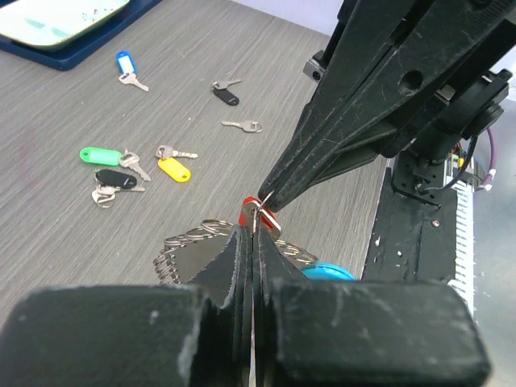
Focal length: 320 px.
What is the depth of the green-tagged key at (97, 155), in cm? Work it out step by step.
Real span ≈ 4.5 cm
Opposite edges: (80, 153), (119, 158)
Apparent span = sqrt((119 - 80)^2 + (158 - 153)^2) = 39 px
Distance = focal length * real span / apparent span = 320 * 4.5 / 39 = 36.9 cm
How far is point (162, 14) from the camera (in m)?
0.61
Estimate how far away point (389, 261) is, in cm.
37.0
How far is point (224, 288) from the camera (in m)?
0.08
